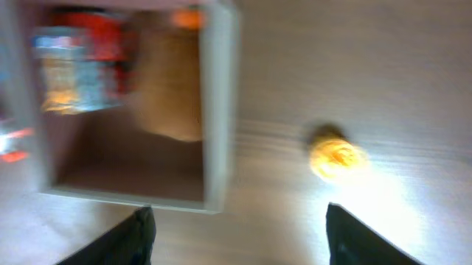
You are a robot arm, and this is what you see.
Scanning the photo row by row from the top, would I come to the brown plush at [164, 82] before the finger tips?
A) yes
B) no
A

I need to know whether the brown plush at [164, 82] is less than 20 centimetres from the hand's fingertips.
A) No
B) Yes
B

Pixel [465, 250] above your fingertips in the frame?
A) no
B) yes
A

